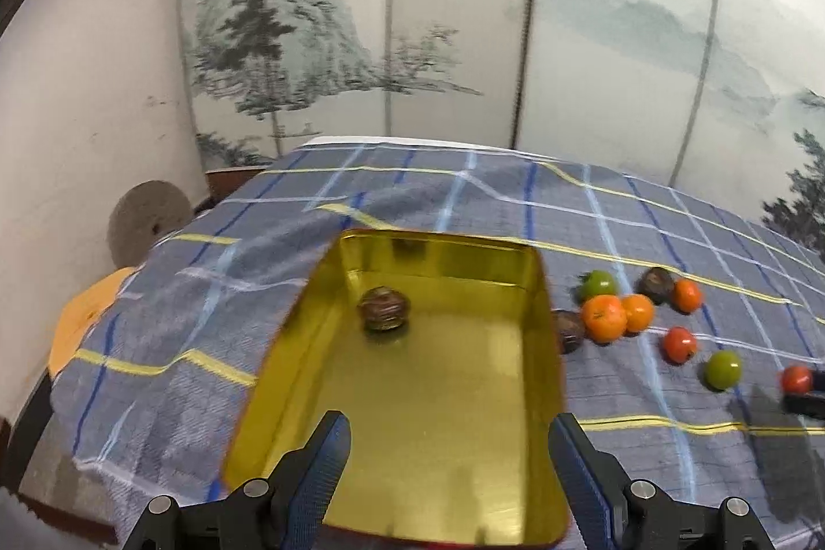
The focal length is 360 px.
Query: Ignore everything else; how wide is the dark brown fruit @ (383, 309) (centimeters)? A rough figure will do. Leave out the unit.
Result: 4
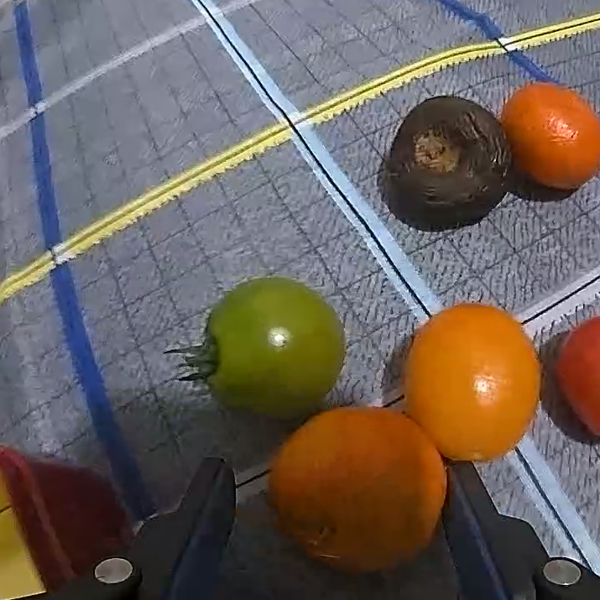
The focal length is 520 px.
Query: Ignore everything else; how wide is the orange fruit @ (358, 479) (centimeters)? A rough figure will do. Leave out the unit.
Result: 4
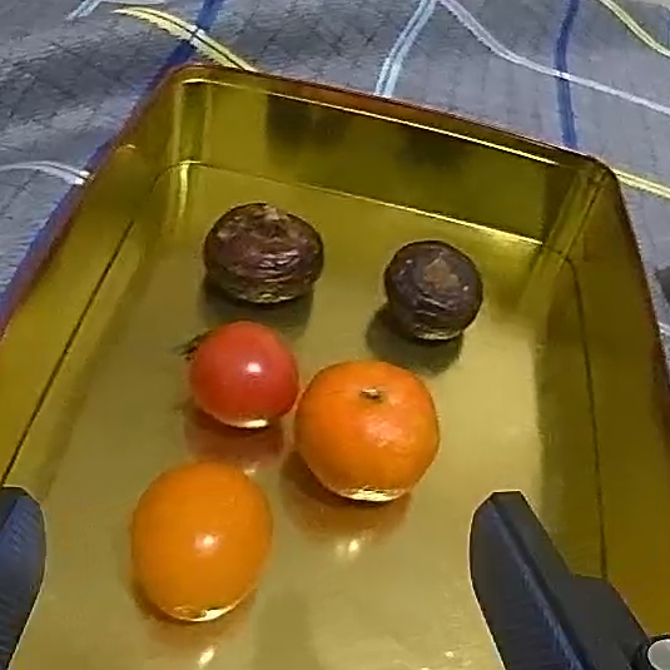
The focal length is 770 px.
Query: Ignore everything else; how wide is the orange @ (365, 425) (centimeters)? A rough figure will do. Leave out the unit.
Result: 4
